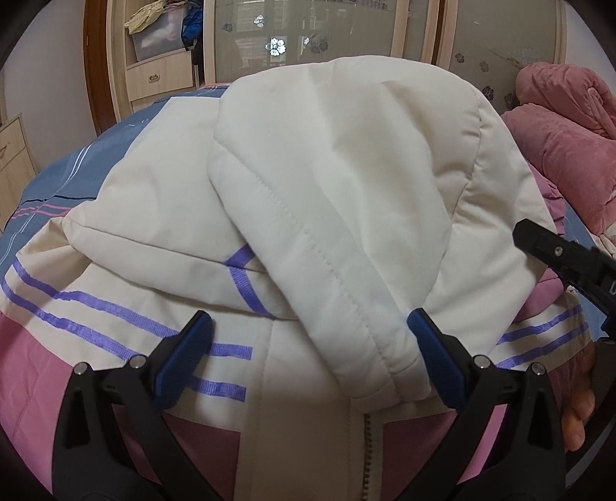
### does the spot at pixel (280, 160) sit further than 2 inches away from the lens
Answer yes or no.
yes

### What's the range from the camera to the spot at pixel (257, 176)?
3.7 inches or so.

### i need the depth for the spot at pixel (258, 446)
It's 2.7 inches away.

